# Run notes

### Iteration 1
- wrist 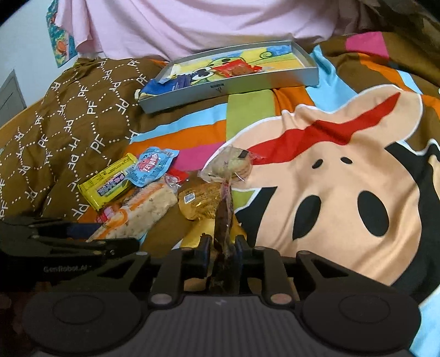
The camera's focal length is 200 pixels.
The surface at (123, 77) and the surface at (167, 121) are 174 mm apart.

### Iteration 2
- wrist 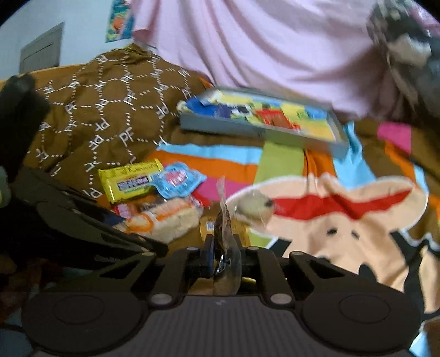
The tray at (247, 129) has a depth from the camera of 370 mm.

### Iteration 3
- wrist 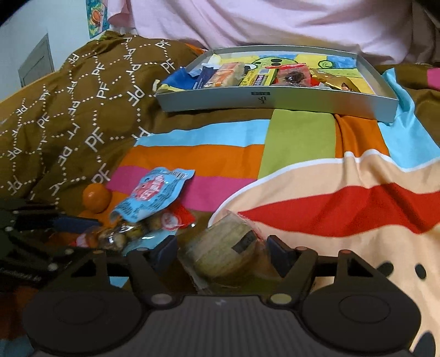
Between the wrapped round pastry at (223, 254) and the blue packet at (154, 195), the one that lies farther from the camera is the blue packet.
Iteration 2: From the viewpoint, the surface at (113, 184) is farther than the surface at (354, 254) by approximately 68 mm.
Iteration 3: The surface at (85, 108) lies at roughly 299 mm from the camera.
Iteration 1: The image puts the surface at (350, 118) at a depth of 229 mm.
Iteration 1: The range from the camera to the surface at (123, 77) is 379 mm.
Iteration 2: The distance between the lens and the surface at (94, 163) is 282 mm.
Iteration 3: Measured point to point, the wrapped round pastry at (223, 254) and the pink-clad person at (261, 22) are 465 mm apart.
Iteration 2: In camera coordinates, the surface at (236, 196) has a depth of 313 mm.
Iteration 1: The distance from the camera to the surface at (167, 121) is 373 mm.
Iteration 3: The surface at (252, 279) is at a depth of 128 mm.
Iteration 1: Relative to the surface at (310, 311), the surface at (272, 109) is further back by 245 mm.
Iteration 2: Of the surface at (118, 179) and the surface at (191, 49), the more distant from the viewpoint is the surface at (191, 49).
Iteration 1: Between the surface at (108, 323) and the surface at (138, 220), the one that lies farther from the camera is the surface at (138, 220).
